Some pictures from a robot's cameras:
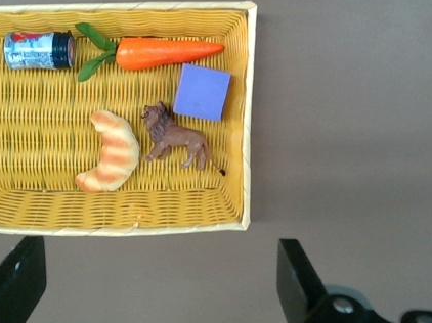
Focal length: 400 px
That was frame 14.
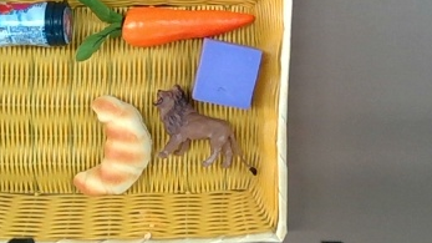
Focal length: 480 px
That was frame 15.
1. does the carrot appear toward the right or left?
left
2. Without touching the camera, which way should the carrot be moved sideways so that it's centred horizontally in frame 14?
right
